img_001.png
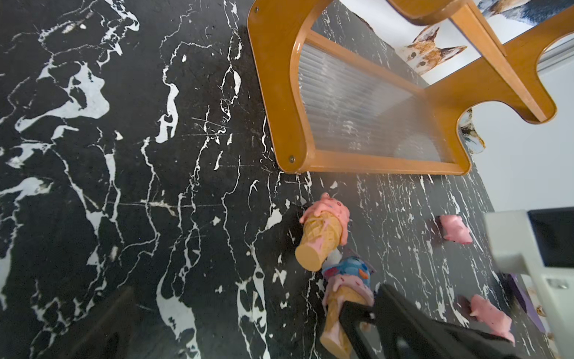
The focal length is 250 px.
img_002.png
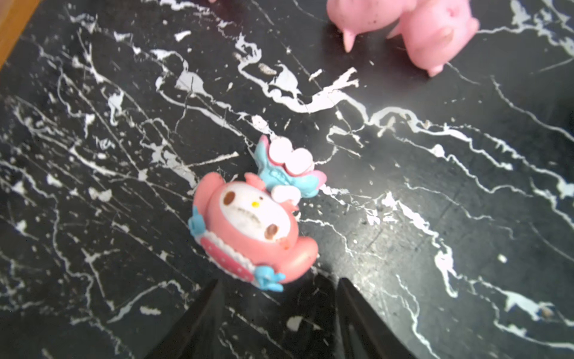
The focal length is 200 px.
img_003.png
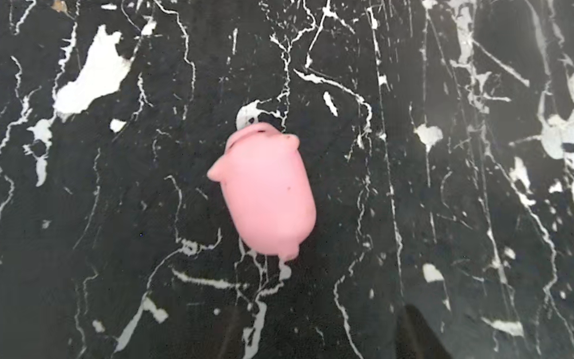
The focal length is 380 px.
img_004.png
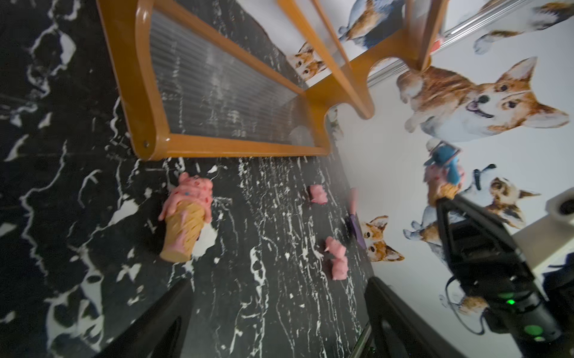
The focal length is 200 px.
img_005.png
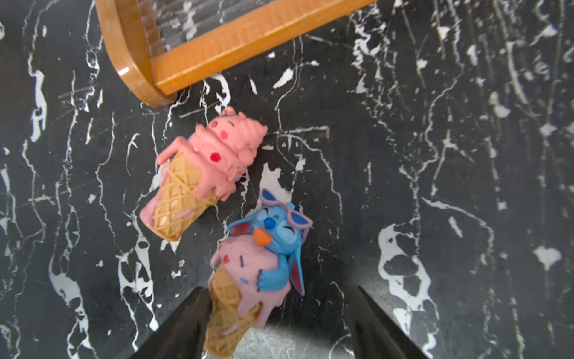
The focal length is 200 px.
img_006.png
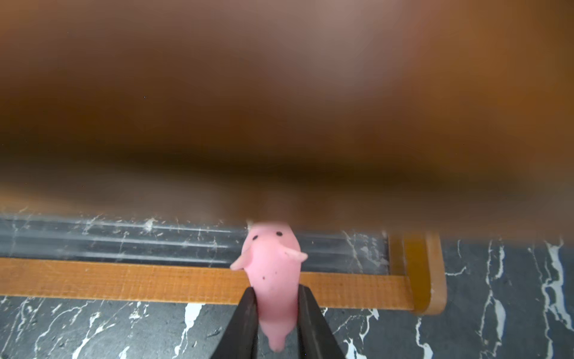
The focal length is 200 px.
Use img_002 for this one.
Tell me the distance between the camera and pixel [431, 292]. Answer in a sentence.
The range from the camera to pixel [431, 292] is 4.0 inches.
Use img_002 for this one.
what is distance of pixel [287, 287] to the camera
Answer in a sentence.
The z-distance from the camera to pixel [287, 287] is 4.1 inches.
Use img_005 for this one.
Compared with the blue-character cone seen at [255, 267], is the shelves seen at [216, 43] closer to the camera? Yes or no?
No.
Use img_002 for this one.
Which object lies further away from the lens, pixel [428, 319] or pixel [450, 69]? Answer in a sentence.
When pixel [428, 319] and pixel [450, 69] are compared by camera distance, the farther is pixel [450, 69].
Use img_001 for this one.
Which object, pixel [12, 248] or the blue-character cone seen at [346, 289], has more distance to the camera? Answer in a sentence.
Comparing how far pixel [12, 248] and the blue-character cone seen at [346, 289] are from the camera, the farther is the blue-character cone seen at [346, 289].
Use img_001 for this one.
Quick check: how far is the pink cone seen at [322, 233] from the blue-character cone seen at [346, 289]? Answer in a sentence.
distance from the pink cone seen at [322, 233] to the blue-character cone seen at [346, 289] is roughly 1.8 inches
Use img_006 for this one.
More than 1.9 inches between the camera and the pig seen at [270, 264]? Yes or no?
Yes.
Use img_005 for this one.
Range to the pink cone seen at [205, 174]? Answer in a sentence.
The pink cone seen at [205, 174] sits 3.8 inches from the camera.
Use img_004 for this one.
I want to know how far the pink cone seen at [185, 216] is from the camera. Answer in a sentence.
By my estimate, the pink cone seen at [185, 216] is 6.3 inches from the camera.
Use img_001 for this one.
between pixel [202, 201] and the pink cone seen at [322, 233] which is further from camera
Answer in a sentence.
Comparing the pink cone seen at [322, 233] and pixel [202, 201], the more distant object is the pink cone seen at [322, 233].
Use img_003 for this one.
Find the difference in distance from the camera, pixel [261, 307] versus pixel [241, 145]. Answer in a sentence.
Pixel [261, 307] is farther from the camera than pixel [241, 145] by 0.8 inches.
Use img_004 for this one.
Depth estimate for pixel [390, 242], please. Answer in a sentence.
Relative to the camera, pixel [390, 242] sits at a depth of 27.7 inches.
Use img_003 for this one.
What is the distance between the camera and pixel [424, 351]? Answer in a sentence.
Seen from the camera, pixel [424, 351] lies at a depth of 3.2 inches.
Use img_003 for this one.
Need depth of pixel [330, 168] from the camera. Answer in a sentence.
Relative to the camera, pixel [330, 168] sits at a depth of 6.2 inches.
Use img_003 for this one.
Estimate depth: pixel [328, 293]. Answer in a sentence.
The camera is separated from pixel [328, 293] by 5.9 inches.
